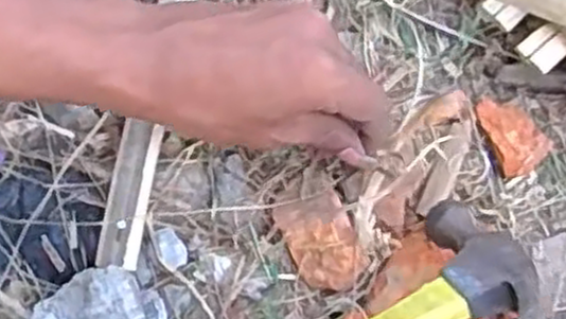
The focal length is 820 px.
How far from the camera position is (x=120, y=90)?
348 millimetres

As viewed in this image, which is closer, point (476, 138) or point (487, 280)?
point (487, 280)

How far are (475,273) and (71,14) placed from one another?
0.203 meters

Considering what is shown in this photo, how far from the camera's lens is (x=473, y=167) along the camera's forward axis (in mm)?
444

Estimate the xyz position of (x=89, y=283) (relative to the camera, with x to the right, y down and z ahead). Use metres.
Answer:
(-0.095, 0.061, 0.395)

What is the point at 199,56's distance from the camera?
355mm

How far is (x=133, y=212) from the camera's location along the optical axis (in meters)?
0.410

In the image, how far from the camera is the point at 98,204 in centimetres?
41.7

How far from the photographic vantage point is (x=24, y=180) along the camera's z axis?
0.420 meters

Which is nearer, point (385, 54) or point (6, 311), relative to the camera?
point (6, 311)

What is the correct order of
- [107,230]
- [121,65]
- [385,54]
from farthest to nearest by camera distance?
[385,54] > [107,230] > [121,65]

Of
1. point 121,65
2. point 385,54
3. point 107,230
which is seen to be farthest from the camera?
point 385,54

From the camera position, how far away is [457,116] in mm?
449

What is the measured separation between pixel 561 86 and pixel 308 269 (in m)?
0.178

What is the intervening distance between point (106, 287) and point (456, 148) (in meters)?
0.198

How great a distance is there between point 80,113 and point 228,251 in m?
0.109

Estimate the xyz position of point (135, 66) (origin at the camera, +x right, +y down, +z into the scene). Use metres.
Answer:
(-0.062, -0.039, 0.343)

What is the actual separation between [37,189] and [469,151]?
229mm

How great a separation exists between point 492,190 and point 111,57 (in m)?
0.222

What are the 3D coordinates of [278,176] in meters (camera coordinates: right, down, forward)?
(-0.003, 0.009, 0.435)

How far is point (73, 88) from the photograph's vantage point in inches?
13.33

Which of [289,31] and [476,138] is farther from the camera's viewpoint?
[476,138]

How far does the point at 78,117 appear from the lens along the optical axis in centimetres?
43.3
